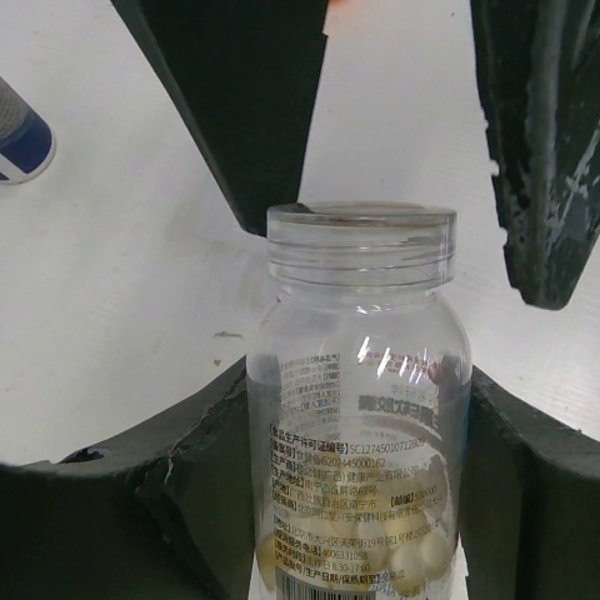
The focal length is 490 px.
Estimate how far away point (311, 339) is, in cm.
9.4
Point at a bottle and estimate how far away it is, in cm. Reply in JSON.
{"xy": [360, 363], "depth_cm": 9.1}
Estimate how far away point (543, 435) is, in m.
0.085
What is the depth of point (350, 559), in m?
0.096
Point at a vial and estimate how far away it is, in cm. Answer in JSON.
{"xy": [6, 143], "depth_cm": 28.1}
